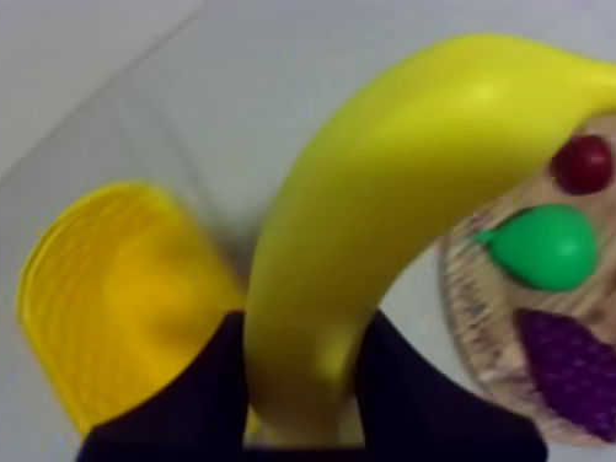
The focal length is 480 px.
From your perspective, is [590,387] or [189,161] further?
[189,161]

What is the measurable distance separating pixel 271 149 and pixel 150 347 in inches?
8.69

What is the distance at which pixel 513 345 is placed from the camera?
37.0cm

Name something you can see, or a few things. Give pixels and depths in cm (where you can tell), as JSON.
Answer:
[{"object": "yellow basket", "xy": [112, 320], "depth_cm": 43.9}, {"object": "yellow banana", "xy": [400, 209]}]

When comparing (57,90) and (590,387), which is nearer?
(590,387)

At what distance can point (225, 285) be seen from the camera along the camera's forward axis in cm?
33.8

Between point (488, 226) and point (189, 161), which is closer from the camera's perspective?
point (488, 226)

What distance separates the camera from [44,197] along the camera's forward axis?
19.09 inches

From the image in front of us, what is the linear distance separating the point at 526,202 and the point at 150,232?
0.34 m

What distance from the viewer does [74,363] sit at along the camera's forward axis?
38.2cm

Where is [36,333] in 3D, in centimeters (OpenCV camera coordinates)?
(-23.9, 9.0, 36.2)

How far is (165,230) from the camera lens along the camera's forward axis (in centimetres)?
43.6

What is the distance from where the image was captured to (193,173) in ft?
1.48

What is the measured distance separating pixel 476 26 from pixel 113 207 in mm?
365

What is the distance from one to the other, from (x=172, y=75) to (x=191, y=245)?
8.93 inches

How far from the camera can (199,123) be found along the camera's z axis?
0.45m

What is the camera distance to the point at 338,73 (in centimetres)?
42.8

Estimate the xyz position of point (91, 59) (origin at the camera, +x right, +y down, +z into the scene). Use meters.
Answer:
(-0.227, -0.182, 0.441)
